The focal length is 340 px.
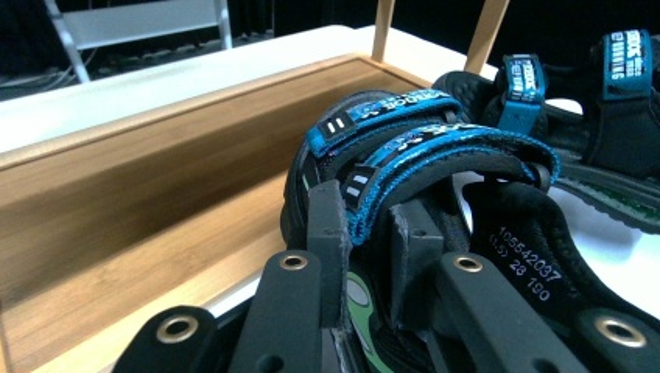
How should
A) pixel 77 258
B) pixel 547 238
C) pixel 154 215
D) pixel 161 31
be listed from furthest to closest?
pixel 161 31 > pixel 154 215 > pixel 77 258 > pixel 547 238

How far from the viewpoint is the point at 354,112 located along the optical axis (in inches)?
4.95

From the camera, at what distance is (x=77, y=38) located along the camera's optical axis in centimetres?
150.9

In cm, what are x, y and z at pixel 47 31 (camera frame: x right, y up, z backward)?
(-143.8, 79.0, -170.8)

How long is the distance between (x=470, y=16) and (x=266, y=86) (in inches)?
29.39

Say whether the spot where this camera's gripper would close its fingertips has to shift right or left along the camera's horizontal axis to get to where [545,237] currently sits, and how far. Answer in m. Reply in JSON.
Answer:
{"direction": "right", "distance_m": 0.048}

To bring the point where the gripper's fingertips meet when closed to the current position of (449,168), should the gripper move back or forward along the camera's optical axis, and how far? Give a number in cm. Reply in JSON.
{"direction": "back", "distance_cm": 2.6}

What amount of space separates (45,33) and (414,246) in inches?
92.08

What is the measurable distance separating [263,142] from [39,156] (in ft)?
0.610

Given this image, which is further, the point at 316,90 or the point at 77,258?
the point at 316,90

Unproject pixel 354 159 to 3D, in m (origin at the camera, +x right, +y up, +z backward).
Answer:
(0.008, 0.010, -0.119)

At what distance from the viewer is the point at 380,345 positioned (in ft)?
0.287

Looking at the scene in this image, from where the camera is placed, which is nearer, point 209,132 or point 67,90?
point 209,132

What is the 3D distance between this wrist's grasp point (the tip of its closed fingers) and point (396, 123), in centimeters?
3.5

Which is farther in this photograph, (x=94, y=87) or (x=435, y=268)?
(x=94, y=87)

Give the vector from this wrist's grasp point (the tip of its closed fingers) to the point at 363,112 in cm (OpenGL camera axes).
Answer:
(0.3, 3.4, -1.0)

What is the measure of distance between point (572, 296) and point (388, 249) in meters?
0.044

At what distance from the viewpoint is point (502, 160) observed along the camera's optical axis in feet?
0.289

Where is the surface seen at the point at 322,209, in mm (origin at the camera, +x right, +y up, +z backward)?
(-2, -5, -82)

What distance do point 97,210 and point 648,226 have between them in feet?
1.196

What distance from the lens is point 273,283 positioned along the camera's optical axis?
0.205 feet

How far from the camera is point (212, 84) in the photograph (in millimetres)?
409

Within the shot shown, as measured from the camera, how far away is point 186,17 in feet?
5.926

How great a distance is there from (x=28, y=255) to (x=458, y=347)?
26.0cm

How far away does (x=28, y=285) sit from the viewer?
197 millimetres

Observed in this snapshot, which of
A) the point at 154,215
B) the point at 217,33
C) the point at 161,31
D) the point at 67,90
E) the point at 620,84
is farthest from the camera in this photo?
the point at 217,33

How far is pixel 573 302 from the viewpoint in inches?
3.12
